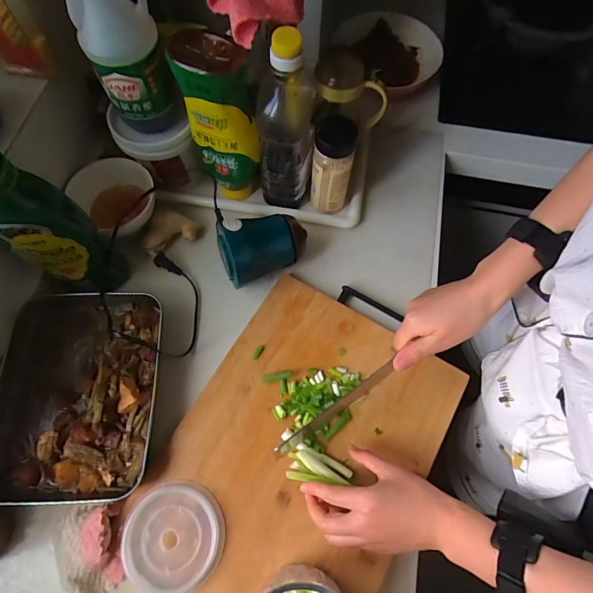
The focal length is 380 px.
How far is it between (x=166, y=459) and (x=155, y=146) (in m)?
0.423

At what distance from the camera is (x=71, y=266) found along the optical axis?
1.631 feet

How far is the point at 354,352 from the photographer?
52.2 cm

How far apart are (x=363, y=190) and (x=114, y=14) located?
41.1 centimetres

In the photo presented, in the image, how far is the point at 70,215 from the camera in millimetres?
445

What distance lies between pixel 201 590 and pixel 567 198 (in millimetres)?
550

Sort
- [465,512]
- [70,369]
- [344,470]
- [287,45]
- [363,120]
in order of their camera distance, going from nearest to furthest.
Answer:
[465,512], [287,45], [344,470], [70,369], [363,120]

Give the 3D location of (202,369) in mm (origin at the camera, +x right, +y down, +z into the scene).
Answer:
(-136, 105, 543)

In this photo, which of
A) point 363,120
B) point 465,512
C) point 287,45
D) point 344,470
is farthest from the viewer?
point 363,120

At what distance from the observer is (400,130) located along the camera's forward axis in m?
0.709

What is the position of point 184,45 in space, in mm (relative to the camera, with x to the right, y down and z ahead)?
(-125, -281, 425)

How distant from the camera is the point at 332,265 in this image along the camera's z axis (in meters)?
0.593

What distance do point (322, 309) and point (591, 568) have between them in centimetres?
37.0

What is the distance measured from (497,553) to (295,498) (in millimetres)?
215

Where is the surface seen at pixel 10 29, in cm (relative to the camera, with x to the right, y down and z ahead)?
(-34.1, -31.8, 45.0)

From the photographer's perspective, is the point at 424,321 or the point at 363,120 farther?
the point at 363,120

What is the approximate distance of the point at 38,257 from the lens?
46.7 centimetres

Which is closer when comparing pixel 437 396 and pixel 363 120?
pixel 437 396

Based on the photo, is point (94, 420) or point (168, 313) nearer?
point (94, 420)

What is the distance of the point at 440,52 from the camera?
772mm

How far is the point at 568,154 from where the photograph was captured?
68.7 centimetres

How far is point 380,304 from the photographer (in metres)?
0.555

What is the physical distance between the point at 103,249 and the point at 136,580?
40.4 centimetres
